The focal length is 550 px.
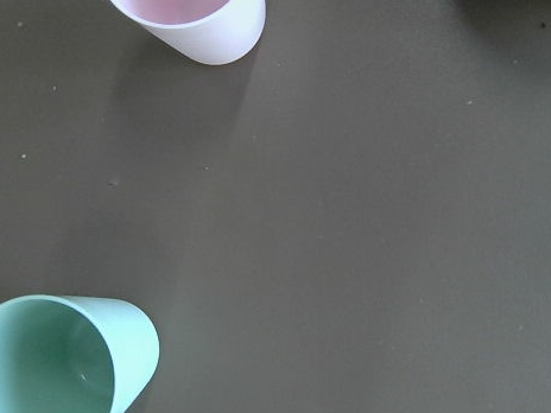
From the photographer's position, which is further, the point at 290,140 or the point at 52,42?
the point at 52,42

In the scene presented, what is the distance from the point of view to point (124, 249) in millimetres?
323

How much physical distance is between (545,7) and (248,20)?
16.6cm

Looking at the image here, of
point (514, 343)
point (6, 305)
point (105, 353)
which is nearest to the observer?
point (6, 305)

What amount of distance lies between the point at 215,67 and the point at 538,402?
25.9 cm

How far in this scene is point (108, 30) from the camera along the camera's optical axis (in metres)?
0.335

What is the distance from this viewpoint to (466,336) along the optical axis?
0.968ft

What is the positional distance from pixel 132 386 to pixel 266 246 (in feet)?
0.338

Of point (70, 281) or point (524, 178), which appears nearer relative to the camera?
point (524, 178)

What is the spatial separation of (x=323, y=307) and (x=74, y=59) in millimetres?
210

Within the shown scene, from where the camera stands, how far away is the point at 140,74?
330 millimetres

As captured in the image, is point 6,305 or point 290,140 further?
point 290,140

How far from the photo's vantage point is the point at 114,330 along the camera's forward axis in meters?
0.252

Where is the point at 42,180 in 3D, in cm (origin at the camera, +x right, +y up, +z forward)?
(-14.0, 1.5, 33.3)

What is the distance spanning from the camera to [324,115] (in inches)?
12.36

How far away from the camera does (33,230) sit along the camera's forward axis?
33.1 cm

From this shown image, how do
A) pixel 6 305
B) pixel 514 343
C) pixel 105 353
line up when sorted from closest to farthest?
1. pixel 6 305
2. pixel 514 343
3. pixel 105 353

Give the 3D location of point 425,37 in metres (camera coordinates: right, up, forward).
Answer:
(0.085, 0.095, 0.310)

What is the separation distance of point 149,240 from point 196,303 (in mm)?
46

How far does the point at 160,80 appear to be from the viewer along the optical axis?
1.077 ft

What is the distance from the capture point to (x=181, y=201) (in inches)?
12.64

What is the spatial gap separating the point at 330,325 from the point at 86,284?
0.476 feet

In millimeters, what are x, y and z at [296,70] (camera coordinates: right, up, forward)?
(12, 78, 318)
